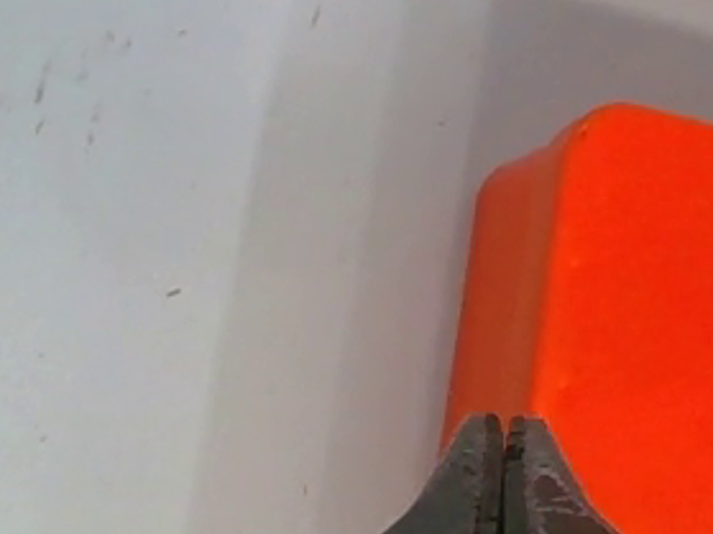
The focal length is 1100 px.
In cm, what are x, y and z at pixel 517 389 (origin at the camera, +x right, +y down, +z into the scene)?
(3.4, 2.5, 22.5)

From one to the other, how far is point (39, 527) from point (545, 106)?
0.161 meters

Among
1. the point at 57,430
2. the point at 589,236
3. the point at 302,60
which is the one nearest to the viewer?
the point at 589,236

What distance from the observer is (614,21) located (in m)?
0.298

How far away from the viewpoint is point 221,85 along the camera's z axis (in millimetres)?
271

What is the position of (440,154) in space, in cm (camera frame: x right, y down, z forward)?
(2.2, -2.9, 28.3)

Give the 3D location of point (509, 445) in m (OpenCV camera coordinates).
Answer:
(0.019, 0.021, 0.130)

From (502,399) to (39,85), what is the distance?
12.6 centimetres

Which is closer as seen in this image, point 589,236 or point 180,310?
point 589,236

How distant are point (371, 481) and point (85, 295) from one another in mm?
80

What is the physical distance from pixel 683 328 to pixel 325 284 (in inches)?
3.54

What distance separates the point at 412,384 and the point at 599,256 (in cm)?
7.1

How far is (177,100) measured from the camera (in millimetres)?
268

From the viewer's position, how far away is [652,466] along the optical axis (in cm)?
22.1

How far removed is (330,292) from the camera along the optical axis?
273mm

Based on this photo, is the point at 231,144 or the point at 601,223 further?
the point at 231,144

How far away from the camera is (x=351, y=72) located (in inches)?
10.97

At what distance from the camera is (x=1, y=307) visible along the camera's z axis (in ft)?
0.836

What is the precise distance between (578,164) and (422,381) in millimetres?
78

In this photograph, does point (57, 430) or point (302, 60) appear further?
point (302, 60)

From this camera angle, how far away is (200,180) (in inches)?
10.54

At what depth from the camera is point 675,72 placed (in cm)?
30.1

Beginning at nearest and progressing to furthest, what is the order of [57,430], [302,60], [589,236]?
[589,236], [57,430], [302,60]
